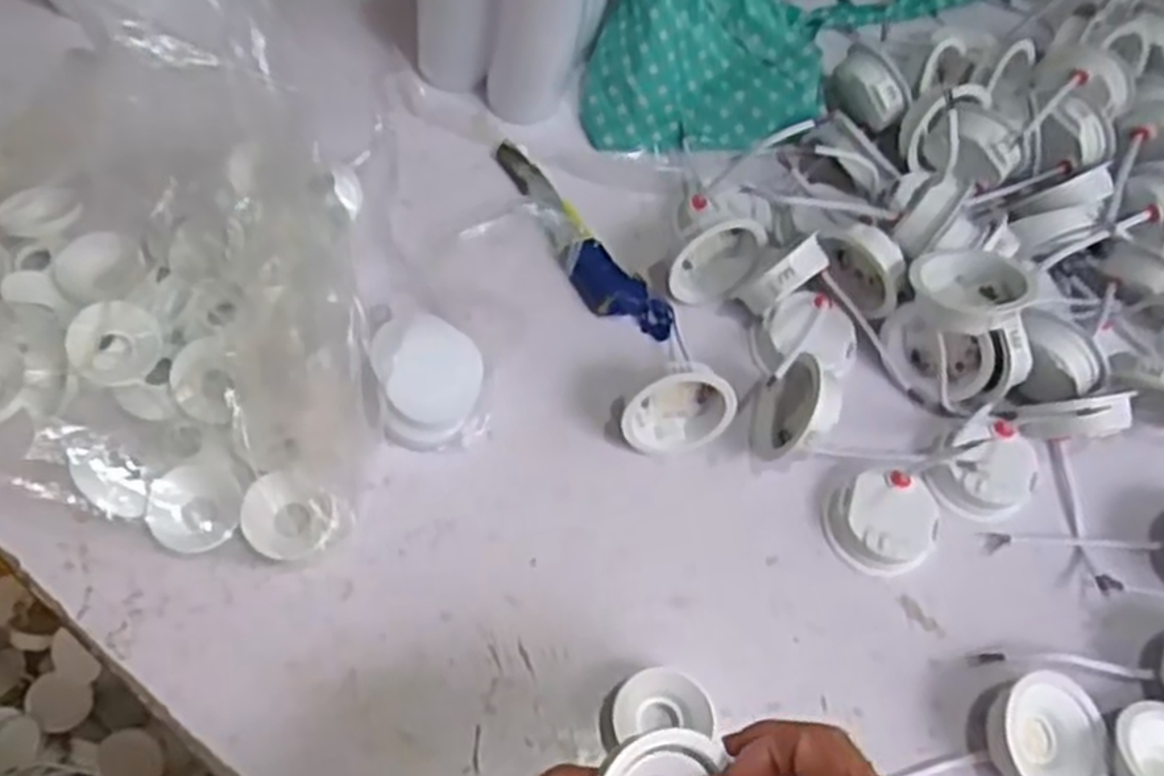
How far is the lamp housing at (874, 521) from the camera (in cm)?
62.7
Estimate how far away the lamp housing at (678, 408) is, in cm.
63.7
